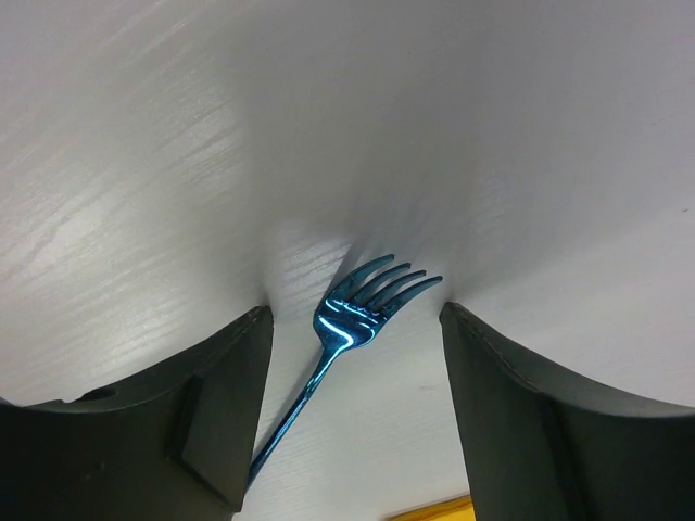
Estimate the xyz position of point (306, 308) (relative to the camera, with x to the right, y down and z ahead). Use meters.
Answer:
(-0.016, 0.016, 0.146)

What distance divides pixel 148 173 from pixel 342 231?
58 millimetres

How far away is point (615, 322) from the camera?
0.490 feet

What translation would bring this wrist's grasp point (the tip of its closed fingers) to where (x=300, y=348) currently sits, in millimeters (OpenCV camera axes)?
(-20, 13, 8)

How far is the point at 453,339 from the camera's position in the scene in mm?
131

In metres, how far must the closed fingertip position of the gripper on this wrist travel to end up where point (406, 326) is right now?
0.019

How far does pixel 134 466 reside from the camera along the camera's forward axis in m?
0.061

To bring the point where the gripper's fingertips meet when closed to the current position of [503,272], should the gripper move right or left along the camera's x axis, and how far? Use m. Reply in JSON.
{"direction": "right", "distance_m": 0.048}

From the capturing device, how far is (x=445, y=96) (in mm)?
107

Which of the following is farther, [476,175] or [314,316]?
[314,316]

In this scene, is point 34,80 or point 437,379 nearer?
point 34,80

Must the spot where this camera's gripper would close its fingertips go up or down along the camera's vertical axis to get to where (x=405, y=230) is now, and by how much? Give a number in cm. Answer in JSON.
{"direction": "up", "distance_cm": 2.8}

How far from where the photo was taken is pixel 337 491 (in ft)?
0.700

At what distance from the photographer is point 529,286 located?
141 mm

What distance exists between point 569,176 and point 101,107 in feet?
0.420

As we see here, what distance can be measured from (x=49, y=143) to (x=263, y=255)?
2.58 inches

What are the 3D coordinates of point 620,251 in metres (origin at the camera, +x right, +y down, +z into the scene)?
(0.085, -0.003, 0.133)

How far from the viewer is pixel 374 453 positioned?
19.5 cm

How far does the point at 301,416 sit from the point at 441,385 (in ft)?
0.198

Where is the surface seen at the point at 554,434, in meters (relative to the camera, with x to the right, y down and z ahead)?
(0.030, 0.026, 0.063)

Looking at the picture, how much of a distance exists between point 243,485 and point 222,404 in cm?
3.4

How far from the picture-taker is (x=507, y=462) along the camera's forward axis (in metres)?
0.083

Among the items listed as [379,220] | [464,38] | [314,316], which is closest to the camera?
[464,38]

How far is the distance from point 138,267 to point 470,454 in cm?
11.5

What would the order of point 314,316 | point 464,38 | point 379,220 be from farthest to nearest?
point 314,316 → point 379,220 → point 464,38

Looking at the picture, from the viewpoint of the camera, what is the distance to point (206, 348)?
0.331 feet
